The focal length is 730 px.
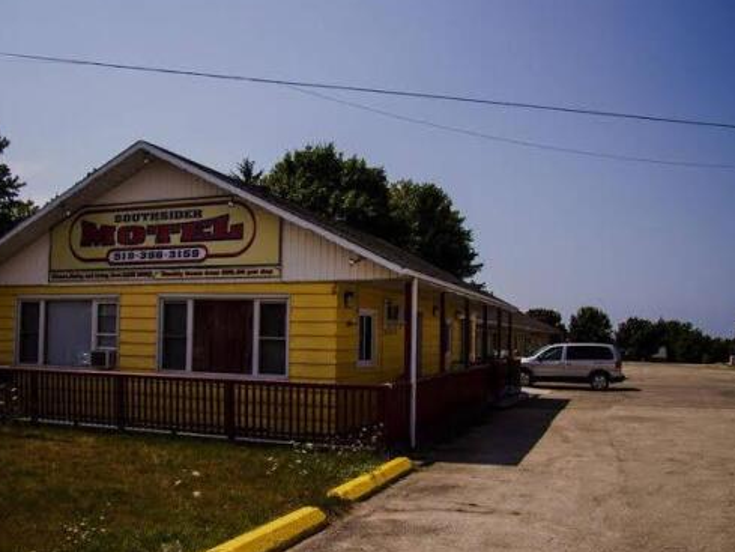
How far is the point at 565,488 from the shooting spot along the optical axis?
954 centimetres

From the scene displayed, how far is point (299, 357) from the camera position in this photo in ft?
44.3

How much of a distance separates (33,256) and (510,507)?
495 inches

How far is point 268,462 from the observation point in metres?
10.3

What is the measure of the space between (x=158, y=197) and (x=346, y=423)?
649 centimetres

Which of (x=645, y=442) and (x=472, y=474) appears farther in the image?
(x=645, y=442)

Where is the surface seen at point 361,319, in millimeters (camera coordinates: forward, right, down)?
(15111, -130, 904)

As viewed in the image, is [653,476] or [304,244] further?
[304,244]

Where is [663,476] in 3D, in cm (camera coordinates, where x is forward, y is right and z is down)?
(1054, 421, 285)

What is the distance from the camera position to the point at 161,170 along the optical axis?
15.0m

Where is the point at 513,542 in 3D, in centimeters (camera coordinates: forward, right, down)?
(698, 138, 253)

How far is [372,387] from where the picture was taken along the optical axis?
11532mm

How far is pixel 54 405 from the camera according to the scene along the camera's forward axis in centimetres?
1404

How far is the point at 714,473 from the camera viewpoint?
10.8 m

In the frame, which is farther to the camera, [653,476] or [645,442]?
[645,442]

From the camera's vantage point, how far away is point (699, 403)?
23.5 m

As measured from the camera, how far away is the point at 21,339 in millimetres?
16493

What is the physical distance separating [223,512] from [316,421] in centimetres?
494

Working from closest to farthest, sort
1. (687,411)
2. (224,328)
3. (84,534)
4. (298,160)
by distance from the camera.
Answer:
(84,534) → (224,328) → (687,411) → (298,160)

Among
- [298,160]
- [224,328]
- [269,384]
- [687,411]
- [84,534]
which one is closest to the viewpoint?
[84,534]

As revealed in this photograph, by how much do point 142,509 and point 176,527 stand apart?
0.84m

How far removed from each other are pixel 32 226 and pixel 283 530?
1170 centimetres

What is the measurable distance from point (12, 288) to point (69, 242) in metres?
2.03
